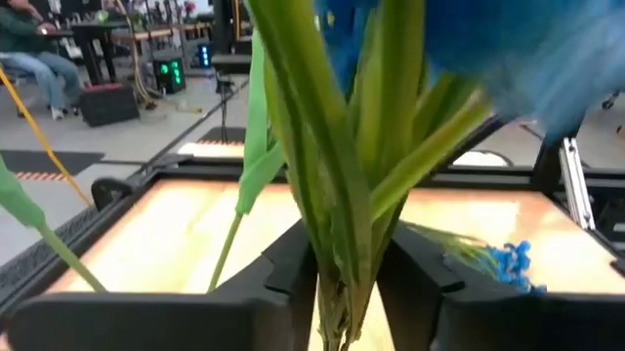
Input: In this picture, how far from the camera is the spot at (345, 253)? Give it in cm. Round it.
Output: 7 cm.
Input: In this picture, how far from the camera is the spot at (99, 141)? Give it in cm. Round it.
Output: 299 cm.
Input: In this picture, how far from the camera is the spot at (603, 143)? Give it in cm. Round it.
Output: 298 cm.
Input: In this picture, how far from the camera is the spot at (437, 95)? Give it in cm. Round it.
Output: 6 cm.
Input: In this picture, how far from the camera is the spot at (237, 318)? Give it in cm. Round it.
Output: 3 cm.
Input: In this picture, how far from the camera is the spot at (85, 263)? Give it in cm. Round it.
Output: 40 cm.
